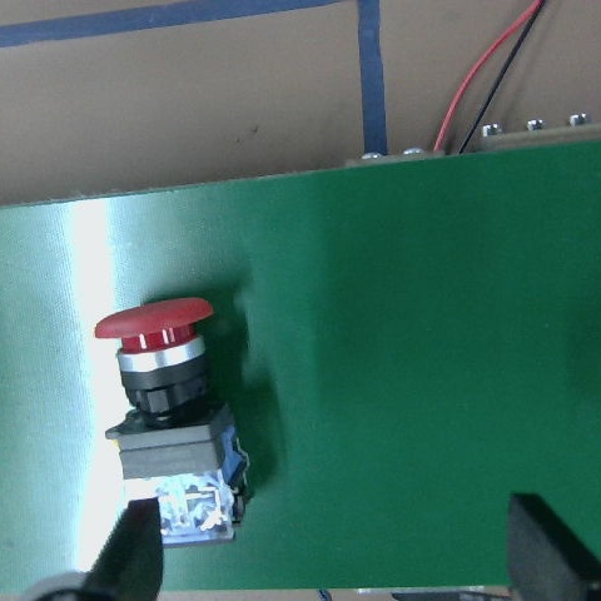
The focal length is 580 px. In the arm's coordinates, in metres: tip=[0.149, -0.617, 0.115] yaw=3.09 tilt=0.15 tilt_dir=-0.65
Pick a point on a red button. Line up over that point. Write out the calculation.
Red button: at (153, 326)
Where the gripper would land: (338, 455)
Gap right in the image ≈ -0.057 m
Gap up in the image ≈ 0.049 m
Image right, in the arm's axes = (cos(yaw), sin(yaw)) = (cos(3.09), sin(3.09)) = (-0.999, 0.052)
Image up, in the arm's axes = (-sin(yaw), cos(yaw)) = (-0.052, -0.999)
Move = gap right * image right + gap up * image up = -0.057 * (-0.999, 0.052) + 0.049 * (-0.052, -0.999) = (0.054, -0.052) m
Target = tip + move = (0.149, -0.617) + (0.054, -0.052) = (0.203, -0.669) m
Length of the move = sqrt(0.054^2 + (-0.052)^2) = 0.075 m
Already lined up (within 0.02 m)? 0.075 >= 0.02, so no
